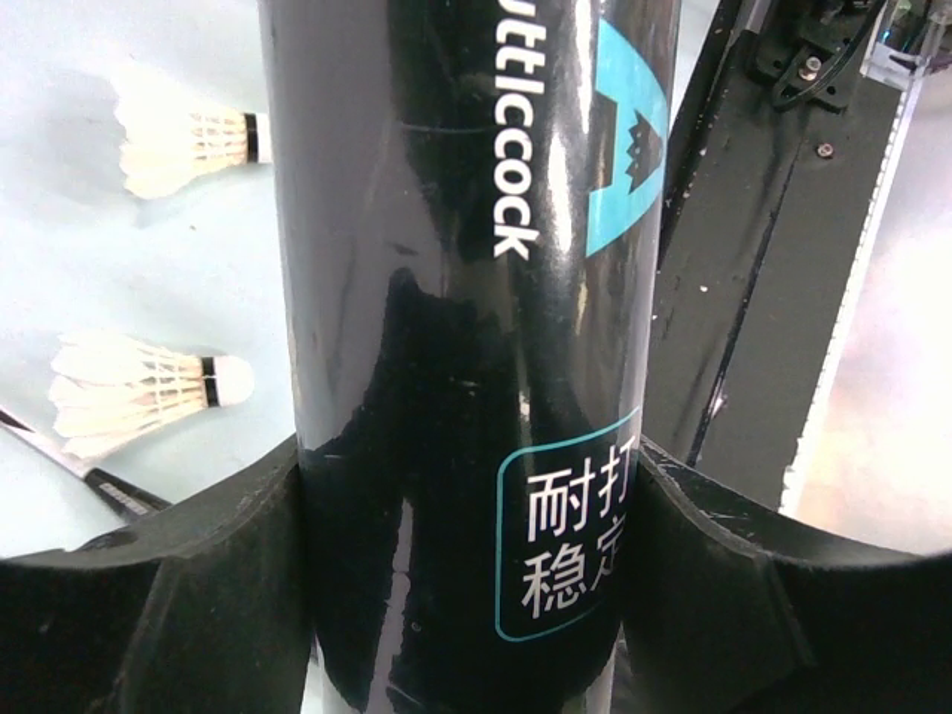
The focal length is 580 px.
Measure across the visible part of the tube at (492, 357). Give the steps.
Actual size ~ 5.8 cm
Endpoints: (292, 357), (646, 357)
Size in pixels = 646 - 292 = 354 px
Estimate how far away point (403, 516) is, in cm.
8.6
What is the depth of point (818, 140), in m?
0.38
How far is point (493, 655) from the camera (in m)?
0.09
